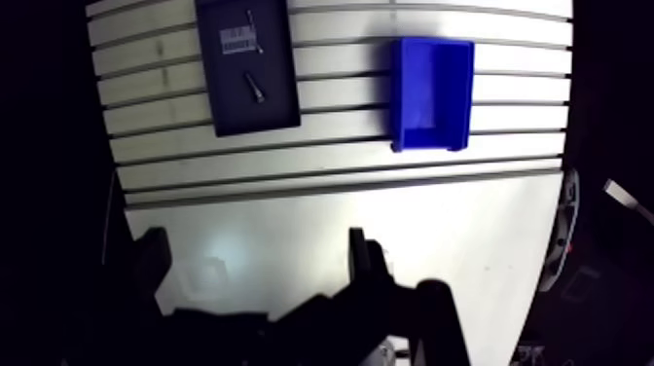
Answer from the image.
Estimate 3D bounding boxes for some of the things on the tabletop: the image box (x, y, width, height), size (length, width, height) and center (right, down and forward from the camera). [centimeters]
- blue plastic bin: [390, 37, 84, 115], [16.1, 11.0, 7.4], [14.3, -12.6, 50.5] cm

